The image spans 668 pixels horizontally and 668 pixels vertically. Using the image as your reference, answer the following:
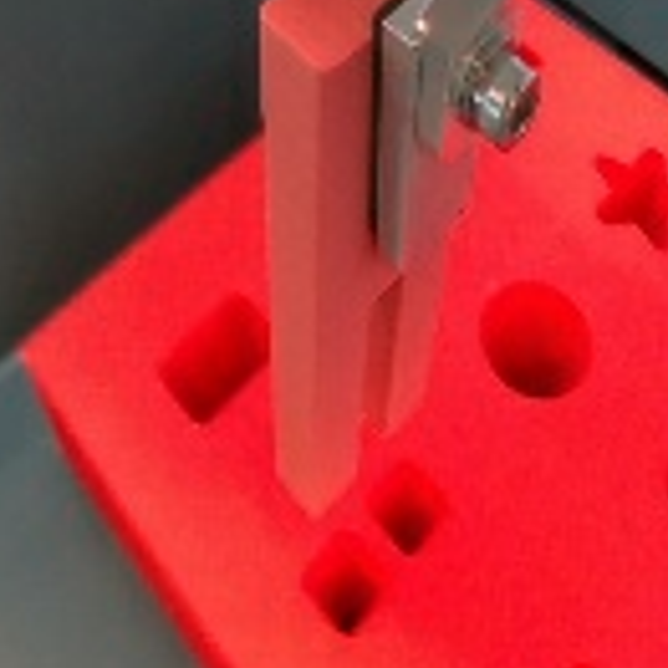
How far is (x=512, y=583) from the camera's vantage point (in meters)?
0.219

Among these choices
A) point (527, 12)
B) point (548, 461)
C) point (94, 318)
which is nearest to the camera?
point (548, 461)

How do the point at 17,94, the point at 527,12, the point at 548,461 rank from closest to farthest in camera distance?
the point at 548,461 → the point at 17,94 → the point at 527,12

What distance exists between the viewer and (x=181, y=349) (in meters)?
0.259

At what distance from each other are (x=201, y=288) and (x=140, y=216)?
0.085 meters

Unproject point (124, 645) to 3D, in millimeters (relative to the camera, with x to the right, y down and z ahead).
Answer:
(-69, 77, 264)

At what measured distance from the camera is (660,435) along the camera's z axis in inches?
9.40

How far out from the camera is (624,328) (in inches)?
10.12

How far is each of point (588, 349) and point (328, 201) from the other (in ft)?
0.499

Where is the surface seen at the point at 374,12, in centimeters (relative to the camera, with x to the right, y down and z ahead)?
(0.6, -3.6, 11.7)

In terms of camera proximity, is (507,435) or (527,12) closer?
(507,435)

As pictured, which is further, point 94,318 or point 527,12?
point 527,12

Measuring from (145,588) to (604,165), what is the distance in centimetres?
20.1

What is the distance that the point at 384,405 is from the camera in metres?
0.189

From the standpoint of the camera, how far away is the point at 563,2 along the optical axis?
16.13 inches

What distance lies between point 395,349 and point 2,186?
0.186 meters

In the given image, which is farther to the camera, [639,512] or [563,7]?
[563,7]

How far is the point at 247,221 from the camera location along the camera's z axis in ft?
0.921

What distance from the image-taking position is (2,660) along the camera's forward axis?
262mm

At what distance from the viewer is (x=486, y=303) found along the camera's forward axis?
0.263 meters

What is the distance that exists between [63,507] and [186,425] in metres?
0.073

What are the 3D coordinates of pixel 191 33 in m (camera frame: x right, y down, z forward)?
(-0.059, -0.094, 0.329)

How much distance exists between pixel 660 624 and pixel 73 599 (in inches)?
7.32
